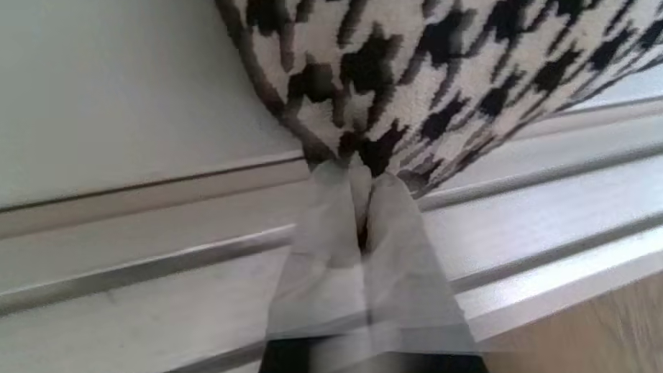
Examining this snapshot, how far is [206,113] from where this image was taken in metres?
0.173

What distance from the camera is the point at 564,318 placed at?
33.4 cm

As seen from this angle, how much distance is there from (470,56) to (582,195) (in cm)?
18.7

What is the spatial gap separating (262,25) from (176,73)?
0.225 ft

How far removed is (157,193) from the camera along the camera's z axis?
167mm

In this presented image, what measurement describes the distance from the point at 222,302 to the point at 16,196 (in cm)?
7.7

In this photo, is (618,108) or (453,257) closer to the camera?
(453,257)

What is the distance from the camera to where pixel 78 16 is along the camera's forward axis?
153mm

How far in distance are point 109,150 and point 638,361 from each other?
15.66 inches

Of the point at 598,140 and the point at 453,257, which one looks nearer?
the point at 453,257

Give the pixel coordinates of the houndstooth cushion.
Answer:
(459, 21)

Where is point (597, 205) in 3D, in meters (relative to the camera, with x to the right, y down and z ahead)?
(0.144, 0.010, 0.259)

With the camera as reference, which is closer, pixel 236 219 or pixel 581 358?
pixel 236 219

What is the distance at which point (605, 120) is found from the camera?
271mm

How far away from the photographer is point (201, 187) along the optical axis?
17.4 cm

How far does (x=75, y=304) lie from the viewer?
0.151 metres

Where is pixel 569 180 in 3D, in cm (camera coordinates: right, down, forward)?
(12.5, -0.3, 25.1)

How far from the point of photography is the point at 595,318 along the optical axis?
34.6cm
